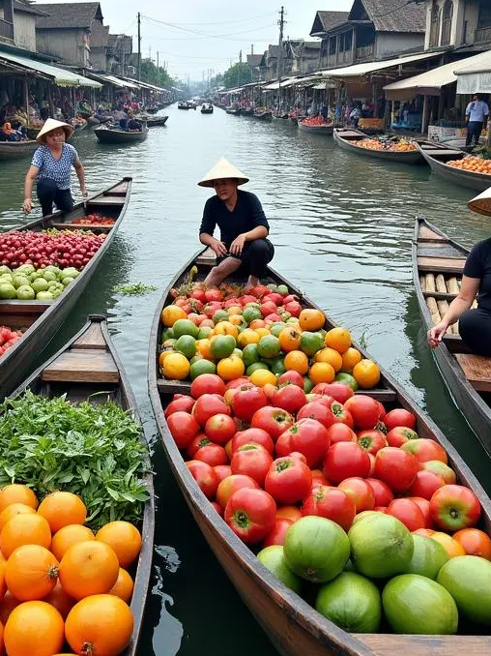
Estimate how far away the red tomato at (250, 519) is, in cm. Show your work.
Endpoints: (250, 487), (250, 544)
Actual span: about 20.5 cm
Span in pixels = 544 - 487 = 57 px
Focal length: about 700 px
Depth = focal length * actual span / span in pixels = 700 * 20.5 / 57 = 251.8 cm
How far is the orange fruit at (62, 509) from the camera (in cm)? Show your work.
Endpoints: (37, 512), (87, 512)
Actual span: about 18.7 cm
Span in pixels = 87 - 37 = 50 px
Depth = focal length * actual span / span in pixels = 700 * 18.7 / 50 = 261.8 cm
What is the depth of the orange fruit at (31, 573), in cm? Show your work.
Endpoints: (31, 544), (31, 601)
Actual span: about 18.0 cm
Span in pixels = 601 - 544 = 57 px
Depth = focal length * actual span / span in pixels = 700 * 18.0 / 57 = 221.1 cm
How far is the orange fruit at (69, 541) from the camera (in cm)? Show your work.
Endpoints: (53, 554), (91, 530)
Actual span: about 15.8 cm
Span in pixels = sqrt((91 - 53)^2 + (554 - 530)^2) = 45 px
Depth = focal length * actual span / span in pixels = 700 * 15.8 / 45 = 245.8 cm
